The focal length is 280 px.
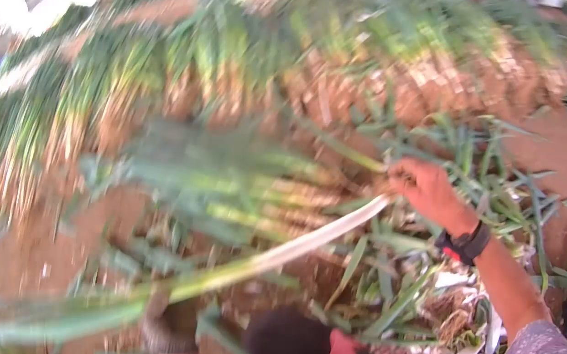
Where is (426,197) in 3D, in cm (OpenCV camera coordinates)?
(19.7, 2.8, 34.8)

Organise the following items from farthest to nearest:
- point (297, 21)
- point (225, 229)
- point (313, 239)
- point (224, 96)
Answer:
point (297, 21)
point (224, 96)
point (225, 229)
point (313, 239)

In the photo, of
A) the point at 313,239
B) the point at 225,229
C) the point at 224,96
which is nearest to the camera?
the point at 313,239

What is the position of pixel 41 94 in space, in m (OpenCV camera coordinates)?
(-1.441, -0.500, 1.147)

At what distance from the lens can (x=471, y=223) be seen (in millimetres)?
316

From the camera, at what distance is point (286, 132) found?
3.701 ft

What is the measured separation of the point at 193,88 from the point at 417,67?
109.0 cm

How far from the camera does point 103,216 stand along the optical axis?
99.6 cm

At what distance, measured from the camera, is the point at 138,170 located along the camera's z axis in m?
1.067

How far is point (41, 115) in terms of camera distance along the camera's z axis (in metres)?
1.151

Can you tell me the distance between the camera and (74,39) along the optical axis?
121.97 inches

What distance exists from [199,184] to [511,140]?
53.01 inches

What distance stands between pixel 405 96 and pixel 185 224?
1.086 meters

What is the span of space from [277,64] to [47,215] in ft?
4.569

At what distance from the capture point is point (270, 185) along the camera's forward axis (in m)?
0.924

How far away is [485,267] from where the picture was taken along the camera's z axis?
0.967 ft

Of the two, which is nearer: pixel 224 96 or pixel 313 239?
pixel 313 239

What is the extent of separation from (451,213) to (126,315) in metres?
0.473

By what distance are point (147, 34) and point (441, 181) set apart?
1.668 m

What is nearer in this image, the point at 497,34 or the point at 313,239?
the point at 313,239

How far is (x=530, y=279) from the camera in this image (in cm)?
24.5

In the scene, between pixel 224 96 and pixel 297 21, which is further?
pixel 297 21

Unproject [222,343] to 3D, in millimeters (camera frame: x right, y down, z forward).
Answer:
(-176, 482, 691)
